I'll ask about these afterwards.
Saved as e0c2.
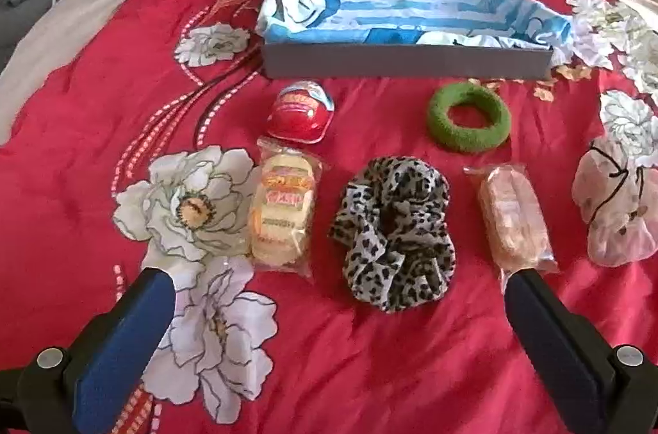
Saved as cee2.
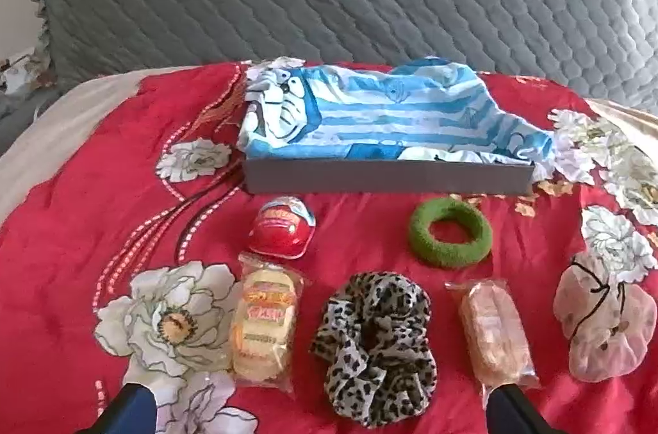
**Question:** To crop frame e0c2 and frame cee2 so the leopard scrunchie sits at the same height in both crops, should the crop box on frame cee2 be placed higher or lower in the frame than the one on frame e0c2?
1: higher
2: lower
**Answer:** 2

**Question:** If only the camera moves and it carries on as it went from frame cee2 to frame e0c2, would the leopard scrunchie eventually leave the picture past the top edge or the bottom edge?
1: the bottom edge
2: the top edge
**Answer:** 2

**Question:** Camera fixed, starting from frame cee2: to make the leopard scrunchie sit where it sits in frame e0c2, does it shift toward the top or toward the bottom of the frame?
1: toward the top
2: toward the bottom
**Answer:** 1

